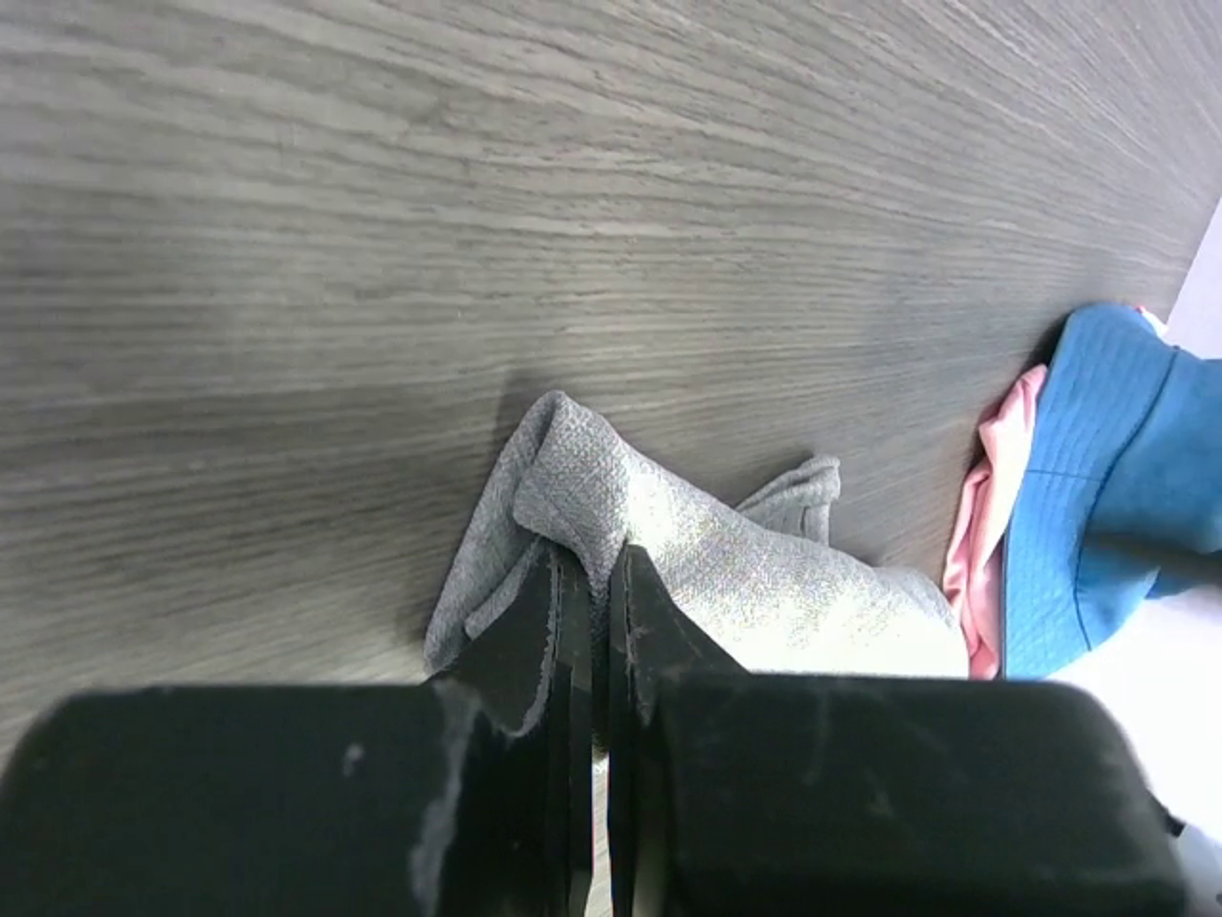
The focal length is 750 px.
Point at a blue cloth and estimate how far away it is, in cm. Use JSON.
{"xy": [1127, 449], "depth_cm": 36.5}
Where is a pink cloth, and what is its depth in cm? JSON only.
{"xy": [990, 488], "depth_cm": 36.2}
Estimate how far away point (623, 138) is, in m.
0.135
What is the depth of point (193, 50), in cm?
8.5
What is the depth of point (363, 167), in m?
0.103
